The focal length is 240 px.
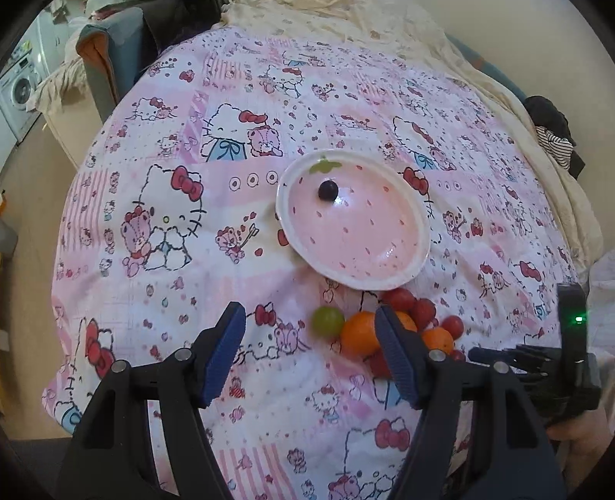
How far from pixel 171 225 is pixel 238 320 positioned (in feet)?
0.575

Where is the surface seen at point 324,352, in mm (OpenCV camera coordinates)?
(17, 99, 216)

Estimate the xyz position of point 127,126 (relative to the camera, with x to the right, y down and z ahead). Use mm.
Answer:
(-247, -167, 222)

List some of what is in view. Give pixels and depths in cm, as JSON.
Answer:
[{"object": "bed quilt", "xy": [161, 277], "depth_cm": 18.7}, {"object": "pink plate", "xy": [385, 246], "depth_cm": 28.7}]

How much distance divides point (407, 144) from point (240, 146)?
287 mm

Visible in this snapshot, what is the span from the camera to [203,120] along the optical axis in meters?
0.282

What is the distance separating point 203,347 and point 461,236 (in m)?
0.375

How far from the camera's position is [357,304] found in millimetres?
245

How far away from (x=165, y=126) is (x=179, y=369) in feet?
1.027

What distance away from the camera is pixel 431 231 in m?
0.301

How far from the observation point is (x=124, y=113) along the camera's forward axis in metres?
0.220

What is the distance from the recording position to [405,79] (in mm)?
509

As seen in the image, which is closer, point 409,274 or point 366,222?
point 409,274

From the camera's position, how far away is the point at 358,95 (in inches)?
16.18

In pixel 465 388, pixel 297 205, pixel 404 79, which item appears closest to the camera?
pixel 465 388

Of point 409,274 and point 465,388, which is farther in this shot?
point 409,274

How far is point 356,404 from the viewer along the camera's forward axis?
0.177 metres

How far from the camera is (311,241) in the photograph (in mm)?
260
